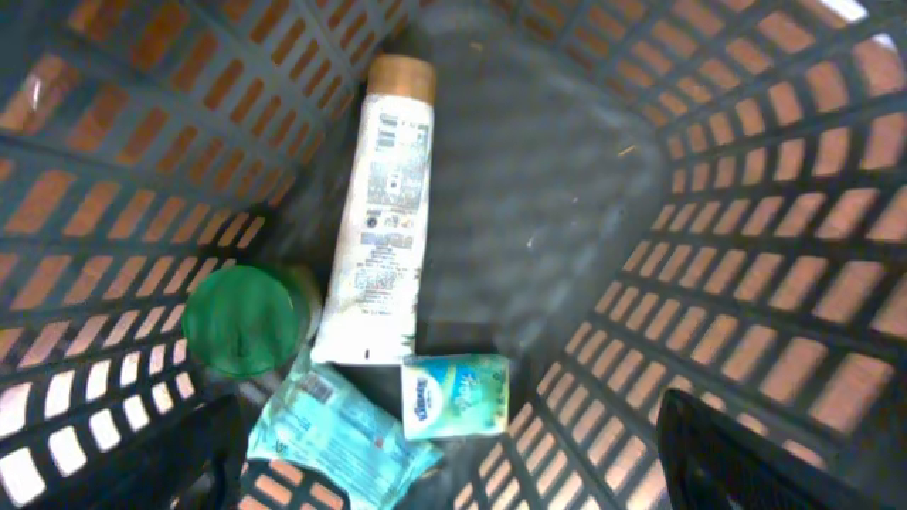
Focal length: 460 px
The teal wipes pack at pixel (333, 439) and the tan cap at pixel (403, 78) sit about 0.246 m from each other.
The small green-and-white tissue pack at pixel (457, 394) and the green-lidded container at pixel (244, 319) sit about 0.147 m from each other.
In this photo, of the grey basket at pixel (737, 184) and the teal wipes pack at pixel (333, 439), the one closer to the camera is the grey basket.
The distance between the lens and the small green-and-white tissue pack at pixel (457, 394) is 0.319 m.
